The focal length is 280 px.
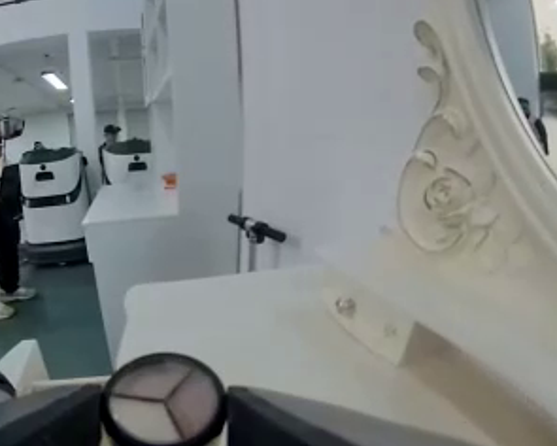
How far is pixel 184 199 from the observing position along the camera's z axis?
1000 millimetres

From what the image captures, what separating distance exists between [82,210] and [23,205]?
1.729 feet

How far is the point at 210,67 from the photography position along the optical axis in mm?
928

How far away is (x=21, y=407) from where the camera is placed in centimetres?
4.4

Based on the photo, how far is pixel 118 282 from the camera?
95.4 centimetres

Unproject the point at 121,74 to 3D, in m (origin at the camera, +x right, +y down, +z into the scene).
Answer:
(-1.956, -2.090, 3.240)

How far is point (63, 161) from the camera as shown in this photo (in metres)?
1.85

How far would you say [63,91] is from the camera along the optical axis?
3073 millimetres

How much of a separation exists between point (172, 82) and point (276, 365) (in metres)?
0.92

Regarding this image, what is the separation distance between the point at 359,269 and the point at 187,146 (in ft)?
2.55

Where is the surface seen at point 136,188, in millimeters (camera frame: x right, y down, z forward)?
(-811, -220, 1526)

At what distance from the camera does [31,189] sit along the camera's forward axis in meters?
1.72

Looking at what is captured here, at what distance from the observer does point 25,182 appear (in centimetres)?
169.1

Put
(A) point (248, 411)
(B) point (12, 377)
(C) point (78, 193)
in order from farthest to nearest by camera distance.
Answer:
(C) point (78, 193)
(B) point (12, 377)
(A) point (248, 411)

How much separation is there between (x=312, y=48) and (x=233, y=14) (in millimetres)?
500

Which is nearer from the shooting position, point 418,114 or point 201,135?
point 418,114

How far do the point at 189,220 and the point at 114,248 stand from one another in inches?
12.08

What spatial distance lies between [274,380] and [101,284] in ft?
3.01

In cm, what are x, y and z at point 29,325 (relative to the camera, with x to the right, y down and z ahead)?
(-150.1, 65.6, 124.0)

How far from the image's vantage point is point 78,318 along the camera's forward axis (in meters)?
1.43

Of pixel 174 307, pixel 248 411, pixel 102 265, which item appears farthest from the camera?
pixel 102 265

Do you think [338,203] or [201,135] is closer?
[338,203]

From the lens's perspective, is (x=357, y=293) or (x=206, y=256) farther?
(x=206, y=256)
